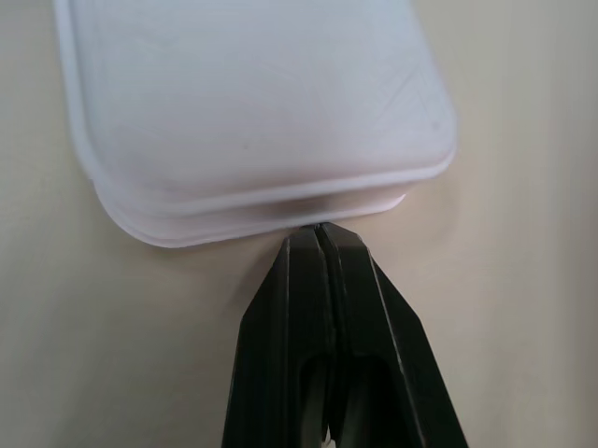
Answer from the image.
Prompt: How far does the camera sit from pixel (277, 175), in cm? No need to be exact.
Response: 8 cm

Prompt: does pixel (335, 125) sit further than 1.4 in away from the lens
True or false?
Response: true

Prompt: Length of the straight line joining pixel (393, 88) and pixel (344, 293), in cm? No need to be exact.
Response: 6 cm

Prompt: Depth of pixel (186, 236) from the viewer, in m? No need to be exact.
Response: 0.08 m

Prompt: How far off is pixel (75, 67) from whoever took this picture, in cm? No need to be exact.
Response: 8 cm

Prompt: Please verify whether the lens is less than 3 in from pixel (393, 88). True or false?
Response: false

